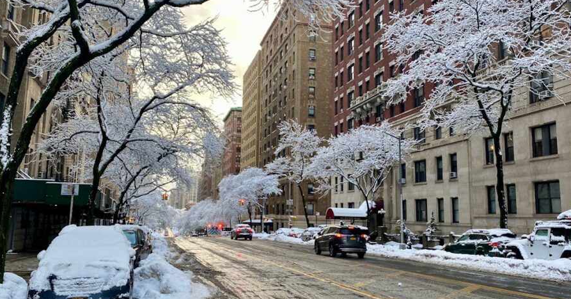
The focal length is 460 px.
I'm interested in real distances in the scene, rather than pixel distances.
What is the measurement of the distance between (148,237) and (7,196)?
41.7 ft

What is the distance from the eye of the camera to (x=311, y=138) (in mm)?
59600

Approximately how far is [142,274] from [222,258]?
11228mm

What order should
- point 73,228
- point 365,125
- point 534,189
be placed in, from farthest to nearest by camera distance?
point 365,125
point 534,189
point 73,228

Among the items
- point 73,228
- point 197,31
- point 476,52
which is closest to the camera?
point 73,228

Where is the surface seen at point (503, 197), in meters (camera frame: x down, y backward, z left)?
(2.45, -23.46, -11.15)

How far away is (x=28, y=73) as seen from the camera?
97.2 ft

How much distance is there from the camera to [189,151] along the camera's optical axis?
91.2ft

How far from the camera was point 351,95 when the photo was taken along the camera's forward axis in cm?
5825

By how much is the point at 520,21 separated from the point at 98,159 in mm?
22560

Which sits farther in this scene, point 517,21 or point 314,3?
point 517,21

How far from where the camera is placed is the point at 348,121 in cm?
5794

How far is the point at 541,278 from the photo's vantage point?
16.3 metres

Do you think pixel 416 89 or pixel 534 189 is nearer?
pixel 534 189

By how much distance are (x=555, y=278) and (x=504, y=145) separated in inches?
747

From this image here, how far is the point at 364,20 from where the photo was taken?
55.1 meters

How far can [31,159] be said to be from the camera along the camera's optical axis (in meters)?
32.9

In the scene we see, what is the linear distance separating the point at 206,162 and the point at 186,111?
5.89m

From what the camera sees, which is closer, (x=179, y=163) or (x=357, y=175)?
(x=179, y=163)

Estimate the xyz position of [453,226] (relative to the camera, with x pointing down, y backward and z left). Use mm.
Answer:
(6350, -38062, -13926)

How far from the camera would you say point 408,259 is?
82.0 feet

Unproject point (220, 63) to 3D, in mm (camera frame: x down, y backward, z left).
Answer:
(-3622, -19528, 2752)

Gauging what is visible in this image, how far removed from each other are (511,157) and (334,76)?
114 feet
